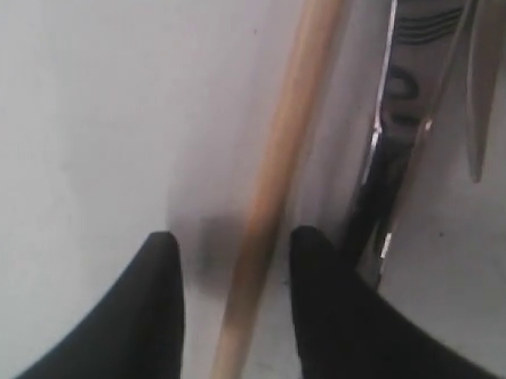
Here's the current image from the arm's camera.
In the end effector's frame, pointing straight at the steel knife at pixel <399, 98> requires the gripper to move up.
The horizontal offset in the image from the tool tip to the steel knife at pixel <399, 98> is 3.4 cm to the right.
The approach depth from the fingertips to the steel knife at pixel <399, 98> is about 1.1 cm.
